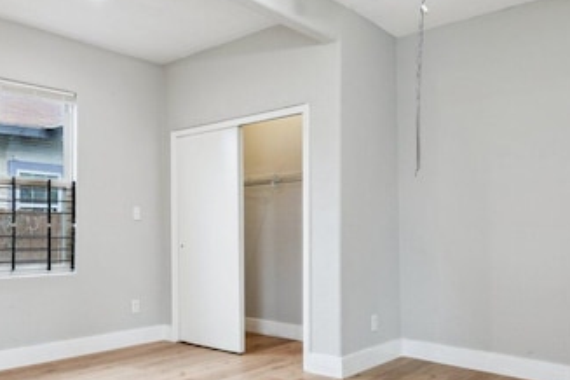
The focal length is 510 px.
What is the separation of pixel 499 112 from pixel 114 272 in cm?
333

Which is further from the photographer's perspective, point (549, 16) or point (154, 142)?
point (154, 142)

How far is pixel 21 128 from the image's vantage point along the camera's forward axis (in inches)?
151

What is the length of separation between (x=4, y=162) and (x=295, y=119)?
284 centimetres

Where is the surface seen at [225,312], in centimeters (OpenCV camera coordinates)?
(-54, 109, 445)

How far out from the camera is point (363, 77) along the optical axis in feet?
13.9

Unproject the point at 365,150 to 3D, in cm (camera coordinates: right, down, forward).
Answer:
(58, -29, 419)

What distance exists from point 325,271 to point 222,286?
1.07 metres

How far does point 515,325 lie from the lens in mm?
4022

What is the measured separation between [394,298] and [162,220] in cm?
222

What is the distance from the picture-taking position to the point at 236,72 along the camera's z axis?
14.7 ft

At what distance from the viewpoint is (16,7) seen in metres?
3.54

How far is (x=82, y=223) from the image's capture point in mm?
4154

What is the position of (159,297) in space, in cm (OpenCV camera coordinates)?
(-122, 104, 476)

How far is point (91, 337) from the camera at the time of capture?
4113mm

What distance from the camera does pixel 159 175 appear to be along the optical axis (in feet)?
16.0

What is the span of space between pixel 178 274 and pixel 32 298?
4.71 ft

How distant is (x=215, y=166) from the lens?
181 inches

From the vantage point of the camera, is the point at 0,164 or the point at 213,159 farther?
the point at 213,159

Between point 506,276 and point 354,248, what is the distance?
1106 millimetres
